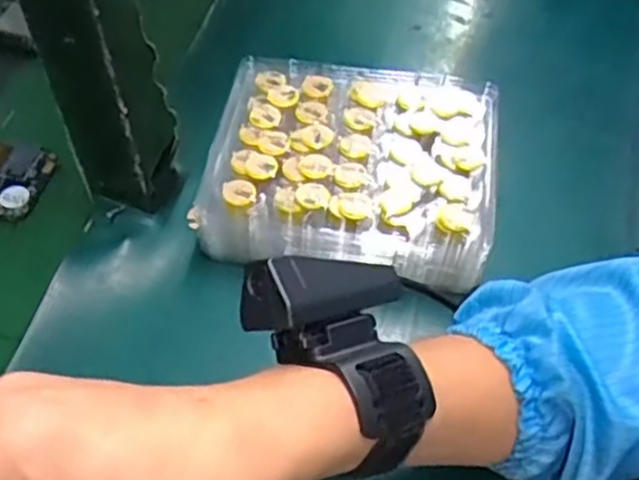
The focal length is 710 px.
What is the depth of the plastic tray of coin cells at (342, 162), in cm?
45.4
